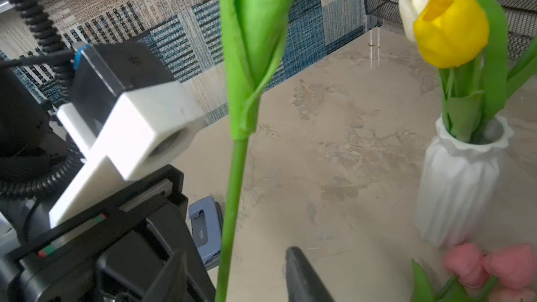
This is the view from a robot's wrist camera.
(1) How far are the tips of the gripper jaws from the white vase at column 460, row 178 (cm)? Round it. Leave out the unit.
Solution: 26
